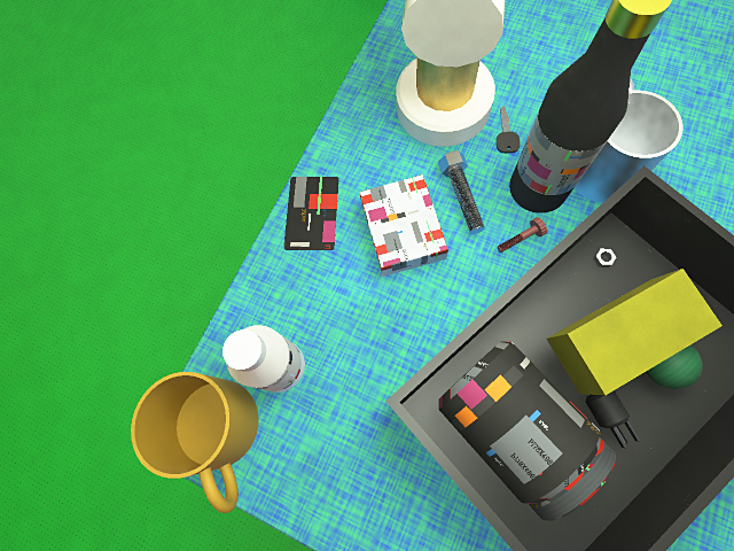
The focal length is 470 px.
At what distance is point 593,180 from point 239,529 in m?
1.032

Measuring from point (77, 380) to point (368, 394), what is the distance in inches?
42.03

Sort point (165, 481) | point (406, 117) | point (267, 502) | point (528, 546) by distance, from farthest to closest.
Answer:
point (165, 481), point (406, 117), point (267, 502), point (528, 546)

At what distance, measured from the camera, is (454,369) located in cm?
43.7

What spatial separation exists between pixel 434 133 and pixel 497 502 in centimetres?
35.6

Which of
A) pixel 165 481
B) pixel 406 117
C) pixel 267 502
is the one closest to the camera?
pixel 267 502

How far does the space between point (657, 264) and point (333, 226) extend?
0.322 metres

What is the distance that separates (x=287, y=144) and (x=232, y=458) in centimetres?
109.3

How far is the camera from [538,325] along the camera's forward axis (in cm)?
44.3

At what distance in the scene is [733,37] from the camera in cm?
52.2

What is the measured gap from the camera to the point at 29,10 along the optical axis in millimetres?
1600

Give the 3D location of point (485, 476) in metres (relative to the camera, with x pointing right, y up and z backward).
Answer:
(0.104, -0.176, -0.408)

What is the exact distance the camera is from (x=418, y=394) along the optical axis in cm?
43.4

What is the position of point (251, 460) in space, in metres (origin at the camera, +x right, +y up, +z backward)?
(-0.106, -0.171, -0.431)

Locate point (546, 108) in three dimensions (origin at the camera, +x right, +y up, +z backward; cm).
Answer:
(13.8, 12.9, -36.0)

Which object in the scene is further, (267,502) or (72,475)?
(72,475)

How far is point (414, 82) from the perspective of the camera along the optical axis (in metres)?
0.499

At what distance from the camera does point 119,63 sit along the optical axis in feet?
4.905

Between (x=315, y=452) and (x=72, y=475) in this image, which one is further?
(x=72, y=475)

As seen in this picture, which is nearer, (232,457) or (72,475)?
(232,457)

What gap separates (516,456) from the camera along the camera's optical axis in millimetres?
341

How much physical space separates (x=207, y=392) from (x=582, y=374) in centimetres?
33.5

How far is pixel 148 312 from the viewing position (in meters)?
1.231
